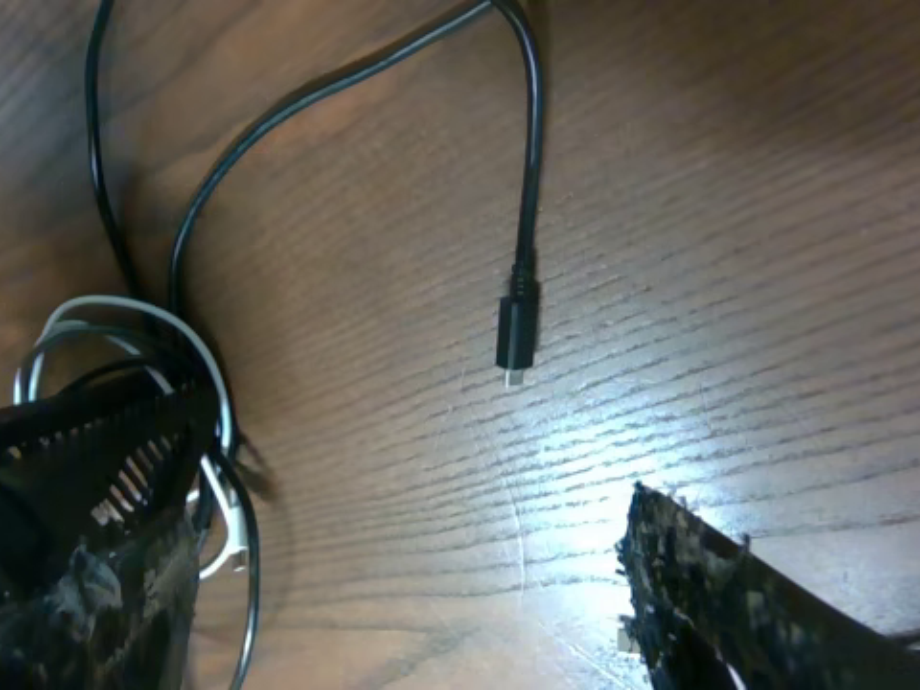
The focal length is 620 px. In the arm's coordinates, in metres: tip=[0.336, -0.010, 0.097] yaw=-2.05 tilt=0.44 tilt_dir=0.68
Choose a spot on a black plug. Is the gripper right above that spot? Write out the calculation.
Black plug: pixel (518, 305)
Spot straight below the gripper: (537, 371)
Gap right in the picture ≈ -0.007 m
Gap up in the picture ≈ 0.021 m
Picture right, in the arm's axes = (cos(yaw), sin(yaw)) = (cos(-2.05), sin(-2.05)) = (-0.461, -0.887)
Picture up, in the arm's axes = (-sin(yaw), cos(yaw)) = (0.887, -0.461)
Move = gap right × picture right + gap up × picture up = -0.007 × (-0.461, -0.887) + 0.021 × (0.887, -0.461) = (0.022, -0.003) m
Target = tip + move = (0.336, -0.010) + (0.022, -0.003) = (0.358, -0.013) m
Length of the move = √(0.022² + (-0.003)²) = 0.022 m
Lined up (within 0.02 m)? 0.022 ≥ 0.02, so no
